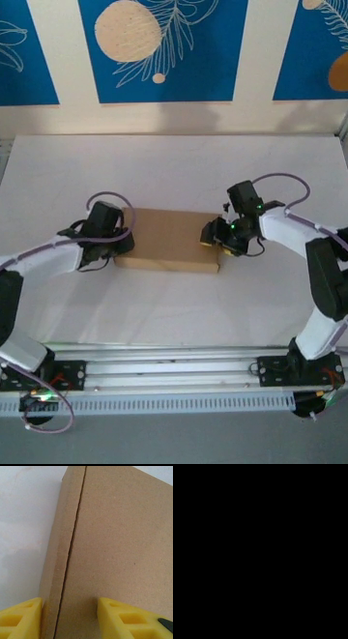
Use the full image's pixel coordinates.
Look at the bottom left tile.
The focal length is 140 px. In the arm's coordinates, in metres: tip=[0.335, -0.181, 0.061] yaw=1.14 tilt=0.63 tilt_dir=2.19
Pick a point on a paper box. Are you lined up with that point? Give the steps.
Paper box: pixel (126, 538)
Going straight down, the gripper lands at: (71, 605)
Offset right in the picture ≈ 0.040 m
Offset up in the picture ≈ 0.046 m
Picture right, in the arm's axes = (cos(yaw), sin(yaw)) = (cos(1.14), sin(1.14)) = (0.418, 0.909)
Picture up, in the arm's axes = (-sin(yaw), cos(yaw)) = (-0.909, 0.418)
Move = offset right × picture right + offset up × picture up = 0.040 × (0.418, 0.909) + 0.046 × (-0.909, 0.418) = (-0.025, 0.056) m
Goal = tip + move = (0.335, -0.181) + (-0.025, 0.056) = (0.310, -0.125) m
Length of the move = √((-0.025)² + 0.056²) = 0.061 m
Lined up (within 0.02 m)? 0.061 ≥ 0.02, so no
